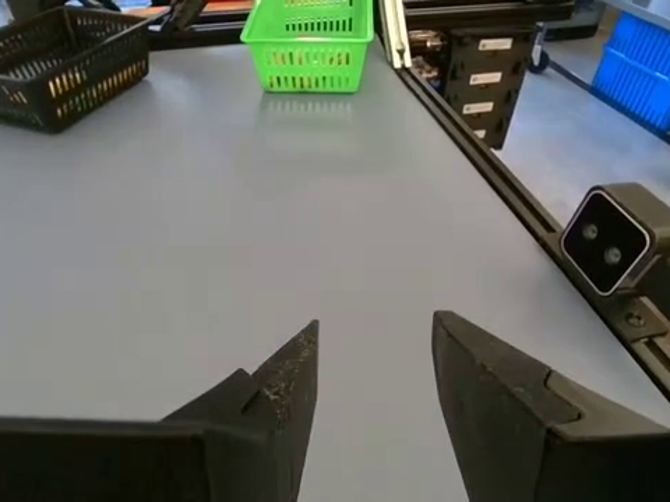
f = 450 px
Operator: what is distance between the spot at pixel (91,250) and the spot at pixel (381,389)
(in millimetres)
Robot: approx 191 mm
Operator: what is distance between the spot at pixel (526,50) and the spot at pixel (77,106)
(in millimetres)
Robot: approx 542 mm
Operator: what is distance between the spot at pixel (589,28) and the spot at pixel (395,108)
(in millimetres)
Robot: approx 3248 mm
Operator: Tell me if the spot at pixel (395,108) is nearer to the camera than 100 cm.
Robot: yes
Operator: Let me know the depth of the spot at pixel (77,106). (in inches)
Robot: Maybe 15 in.
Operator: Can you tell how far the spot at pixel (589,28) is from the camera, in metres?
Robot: Estimated at 2.93 m.
